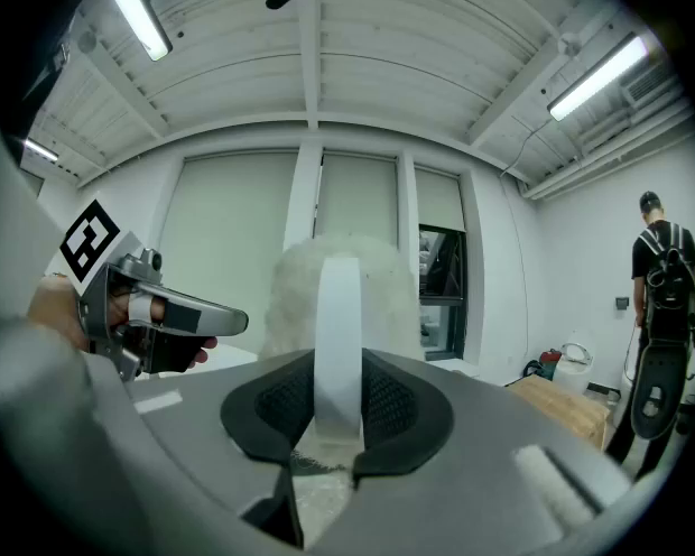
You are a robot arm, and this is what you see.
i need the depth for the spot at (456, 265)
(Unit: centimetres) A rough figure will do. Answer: Its depth is about 180 cm.
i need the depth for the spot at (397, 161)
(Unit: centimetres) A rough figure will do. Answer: 159 cm, roughly.
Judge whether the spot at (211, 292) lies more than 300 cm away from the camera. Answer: No
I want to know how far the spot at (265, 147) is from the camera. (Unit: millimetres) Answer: Approximately 1439 mm.
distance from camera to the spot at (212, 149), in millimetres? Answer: Roughly 1317 mm.
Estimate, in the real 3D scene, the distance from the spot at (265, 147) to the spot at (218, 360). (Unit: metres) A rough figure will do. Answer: Approximately 2.08 m.
